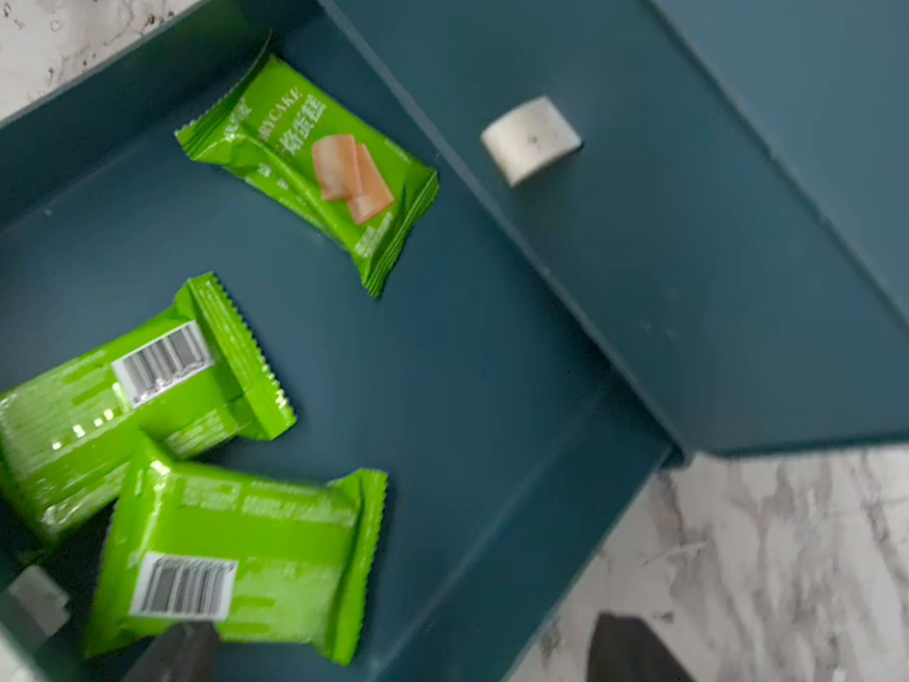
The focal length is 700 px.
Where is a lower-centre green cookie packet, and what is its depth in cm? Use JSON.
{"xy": [235, 551], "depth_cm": 19.4}
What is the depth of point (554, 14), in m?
0.147
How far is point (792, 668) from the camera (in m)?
0.370
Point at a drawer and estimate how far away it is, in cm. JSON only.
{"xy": [51, 255], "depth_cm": 21.8}
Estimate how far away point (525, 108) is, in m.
0.152
